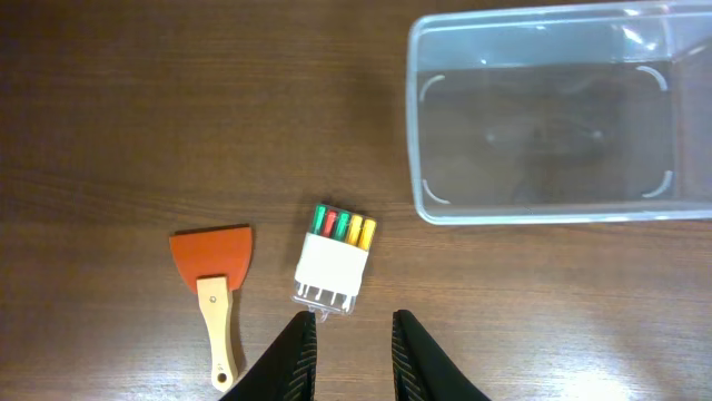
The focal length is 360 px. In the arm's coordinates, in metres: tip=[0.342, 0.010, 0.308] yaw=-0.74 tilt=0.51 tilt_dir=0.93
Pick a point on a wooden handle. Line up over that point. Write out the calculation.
Wooden handle: at (214, 294)
Spot straight below the gripper: (371, 245)
Error right in the picture ≈ -0.177 m
Error up in the picture ≈ -0.057 m
Picture right, in the arm's axes = (cos(yaw), sin(yaw)) = (cos(-0.74), sin(-0.74)) = (0.738, -0.674)
Picture up, in the arm's axes = (-sin(yaw), cos(yaw)) = (0.674, 0.738)
Move = error right * picture right + error up * picture up = -0.177 * (0.738, -0.674) + (-0.057) * (0.674, 0.738) = (-0.169, 0.077) m
Goal = tip + move = (0.342, 0.010) + (-0.169, 0.077) = (0.173, 0.087) m
Length of the move = sqrt((-0.169)^2 + 0.077^2) = 0.186 m
Already lined up (within 0.02 m)? 0.186 >= 0.02, so no
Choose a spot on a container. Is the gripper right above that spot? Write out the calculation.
Container: at (560, 93)
Spot straight below the gripper: (371, 245)
Error right in the picture ≈ 0.215 m
Error up in the picture ≈ 0.174 m
Picture right, in the arm's axes = (cos(yaw), sin(yaw)) = (cos(-0.74), sin(-0.74)) = (0.738, -0.674)
Picture up, in the arm's axes = (-sin(yaw), cos(yaw)) = (0.674, 0.738)
Move = error right * picture right + error up * picture up = 0.215 * (0.738, -0.674) + 0.174 * (0.674, 0.738) = (0.276, -0.016) m
Goal = tip + move = (0.342, 0.010) + (0.276, -0.016) = (0.618, -0.006) m
Length of the move = sqrt(0.276^2 + (-0.016)^2) = 0.276 m
Lined up (within 0.02 m)? 0.276 >= 0.02, so no
